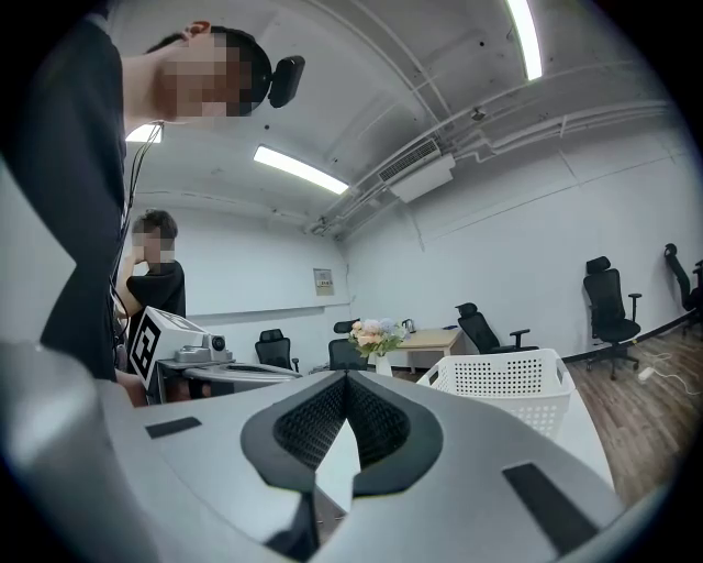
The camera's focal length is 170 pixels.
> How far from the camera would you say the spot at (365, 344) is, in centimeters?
~70.2 centimeters
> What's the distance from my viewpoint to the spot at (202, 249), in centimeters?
~190.1 centimeters
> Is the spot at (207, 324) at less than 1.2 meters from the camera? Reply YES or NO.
NO
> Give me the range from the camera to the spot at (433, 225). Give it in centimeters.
~251.2 centimeters
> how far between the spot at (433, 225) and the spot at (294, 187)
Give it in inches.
~93.8 inches
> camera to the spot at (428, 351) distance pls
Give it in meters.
~2.543 meters
